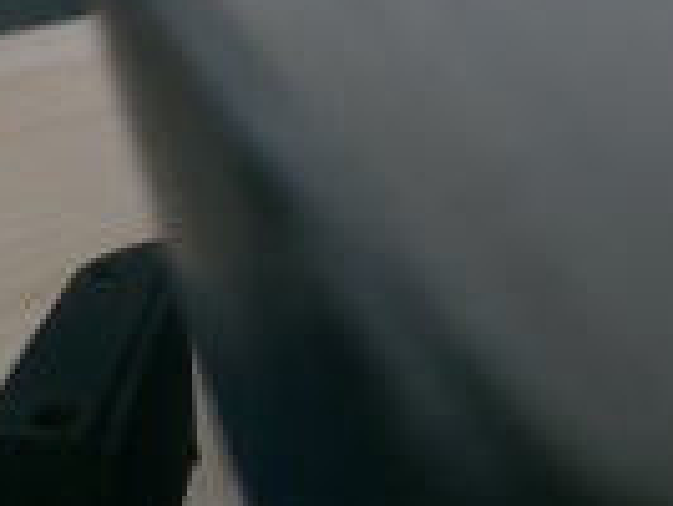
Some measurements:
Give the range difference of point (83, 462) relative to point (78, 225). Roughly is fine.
-0.25 m
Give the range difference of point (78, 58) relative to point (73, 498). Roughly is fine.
0.30 m
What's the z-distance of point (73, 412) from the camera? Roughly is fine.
0.08 m
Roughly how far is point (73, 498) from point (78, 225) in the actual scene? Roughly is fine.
0.26 m
